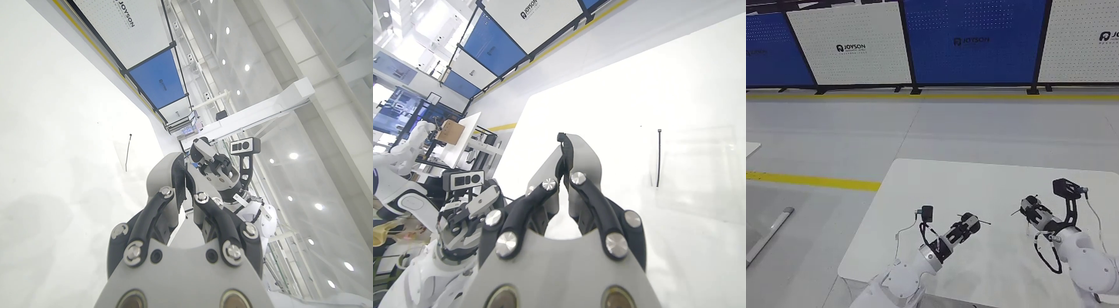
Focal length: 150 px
Q1. Distance, the surface at (516, 18) to the surface at (521, 15)?
[A] 0.06m
[B] 0.10m
[C] 0.03m
A1. [B]

Q2. Which one is more distant from the lens: the surface at (663, 119) or the surface at (516, 18)?
[A] the surface at (516, 18)
[B] the surface at (663, 119)
A2. [A]

Q3. What distance is there between the surface at (515, 24) and the surface at (663, 119)?
[A] 13.64m
[B] 1.43m
[C] 6.43m
[D] 3.03m
A3. [D]

